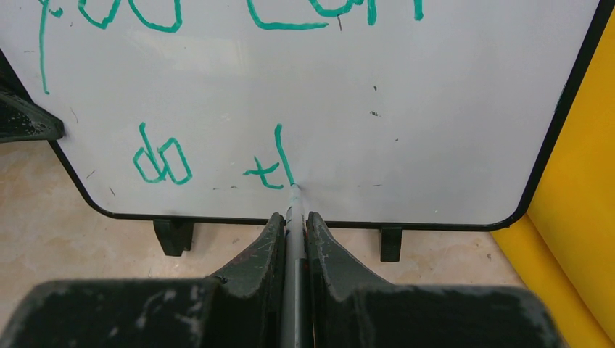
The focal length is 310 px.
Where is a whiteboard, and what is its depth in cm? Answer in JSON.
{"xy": [394, 92], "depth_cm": 16.1}
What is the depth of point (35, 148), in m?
0.286
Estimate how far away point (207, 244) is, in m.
0.248
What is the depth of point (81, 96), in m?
0.188
